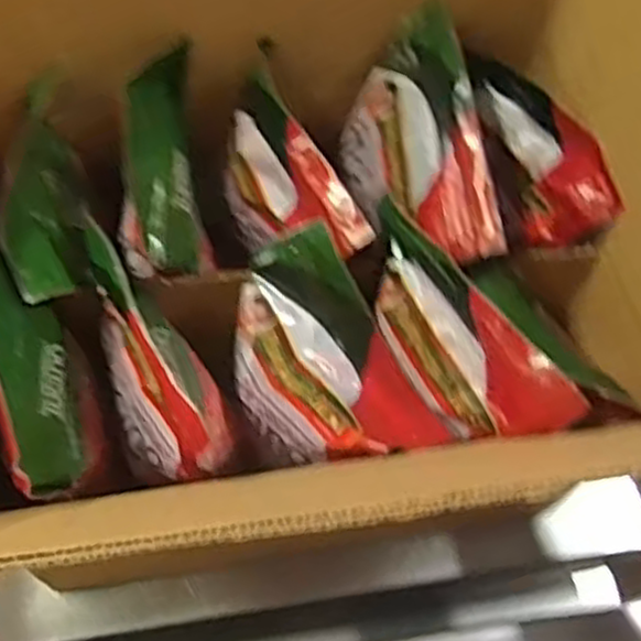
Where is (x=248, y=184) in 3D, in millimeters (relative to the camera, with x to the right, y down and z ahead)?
(-47, -86, 544)

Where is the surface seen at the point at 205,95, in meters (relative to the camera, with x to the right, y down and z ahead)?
(-0.076, -0.145, 0.552)

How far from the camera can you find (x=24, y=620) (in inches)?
22.72

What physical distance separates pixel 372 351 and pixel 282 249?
0.083 metres

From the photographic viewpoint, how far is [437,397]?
0.489 metres

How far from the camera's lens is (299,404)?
0.474 metres

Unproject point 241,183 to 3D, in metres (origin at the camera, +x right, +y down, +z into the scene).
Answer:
(-0.052, -0.088, 0.550)

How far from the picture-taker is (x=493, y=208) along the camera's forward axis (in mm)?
501

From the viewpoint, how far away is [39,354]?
0.459 meters

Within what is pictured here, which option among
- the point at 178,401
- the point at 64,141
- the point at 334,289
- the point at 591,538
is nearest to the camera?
the point at 178,401

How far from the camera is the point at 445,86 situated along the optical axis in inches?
20.52

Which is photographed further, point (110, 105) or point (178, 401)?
point (110, 105)

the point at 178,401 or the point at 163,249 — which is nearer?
the point at 178,401

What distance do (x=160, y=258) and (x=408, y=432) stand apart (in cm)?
17.9

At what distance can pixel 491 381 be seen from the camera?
0.459 metres

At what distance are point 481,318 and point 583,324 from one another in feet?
0.463

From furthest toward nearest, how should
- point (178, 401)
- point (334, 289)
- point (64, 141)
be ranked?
point (64, 141) → point (334, 289) → point (178, 401)

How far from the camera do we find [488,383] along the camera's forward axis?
462 millimetres

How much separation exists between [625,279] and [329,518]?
0.933 feet

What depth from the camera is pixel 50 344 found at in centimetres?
46.8

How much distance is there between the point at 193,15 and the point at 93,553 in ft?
1.127

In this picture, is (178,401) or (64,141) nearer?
(178,401)

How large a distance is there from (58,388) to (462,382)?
0.229 m
